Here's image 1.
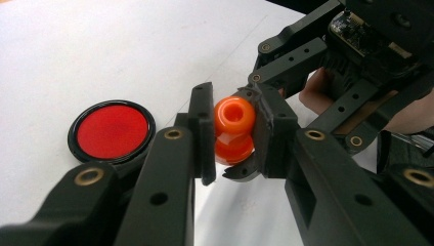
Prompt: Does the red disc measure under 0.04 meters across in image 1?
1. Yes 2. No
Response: 2

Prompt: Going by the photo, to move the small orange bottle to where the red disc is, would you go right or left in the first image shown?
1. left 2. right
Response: 1

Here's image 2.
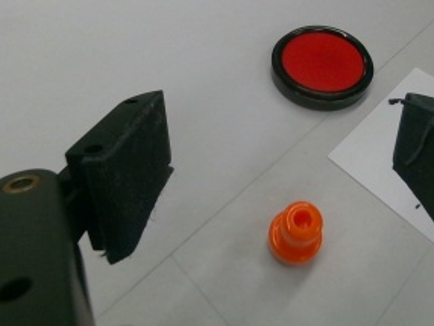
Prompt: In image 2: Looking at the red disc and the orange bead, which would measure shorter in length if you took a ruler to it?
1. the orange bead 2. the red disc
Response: 1

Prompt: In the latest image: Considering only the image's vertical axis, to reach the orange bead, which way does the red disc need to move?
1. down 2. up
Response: 1

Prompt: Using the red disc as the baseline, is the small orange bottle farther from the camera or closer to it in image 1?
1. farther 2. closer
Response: 2

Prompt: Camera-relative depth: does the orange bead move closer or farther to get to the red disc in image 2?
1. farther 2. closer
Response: 1

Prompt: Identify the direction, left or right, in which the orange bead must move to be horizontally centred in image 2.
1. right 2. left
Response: 2

